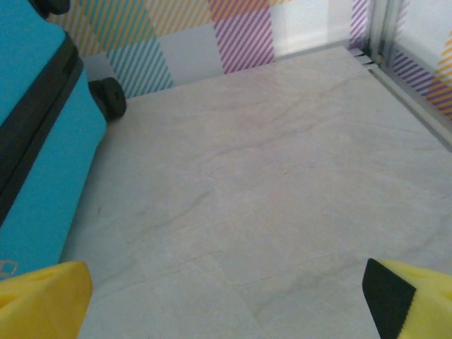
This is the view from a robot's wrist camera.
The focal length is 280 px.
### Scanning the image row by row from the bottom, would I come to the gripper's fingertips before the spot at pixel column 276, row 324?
No.

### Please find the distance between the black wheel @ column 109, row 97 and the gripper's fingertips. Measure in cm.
About 37.8 cm from the black wheel @ column 109, row 97.

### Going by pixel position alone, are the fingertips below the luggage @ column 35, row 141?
Yes.

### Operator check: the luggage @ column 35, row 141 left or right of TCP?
Left, that's it.

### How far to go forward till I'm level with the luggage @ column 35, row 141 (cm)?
Estimated 14.6 cm.

